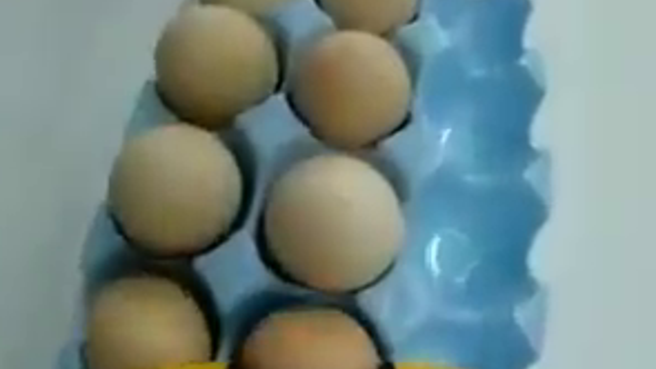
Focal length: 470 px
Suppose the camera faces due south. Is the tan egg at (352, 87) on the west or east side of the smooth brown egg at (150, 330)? West.
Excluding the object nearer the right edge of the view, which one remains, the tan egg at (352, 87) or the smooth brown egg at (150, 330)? The smooth brown egg.
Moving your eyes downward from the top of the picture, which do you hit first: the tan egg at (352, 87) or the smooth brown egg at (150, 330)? The tan egg.
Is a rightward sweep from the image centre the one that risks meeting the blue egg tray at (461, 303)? Yes.
